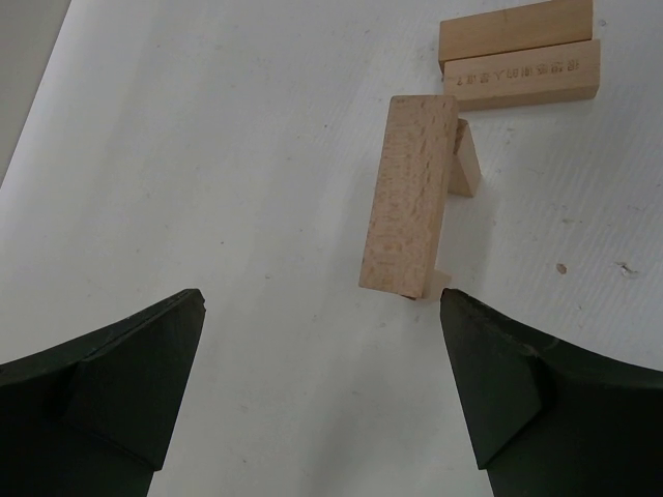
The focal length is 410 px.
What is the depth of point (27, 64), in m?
0.383
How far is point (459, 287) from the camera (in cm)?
22.3
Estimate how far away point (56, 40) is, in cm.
39.4
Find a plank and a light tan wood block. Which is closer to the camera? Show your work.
Plank: at (560, 21), depth ≈ 20.3 cm
Light tan wood block: at (420, 135), depth ≈ 14.9 cm
Comparison: 14.9 < 20.3
Answer: light tan wood block
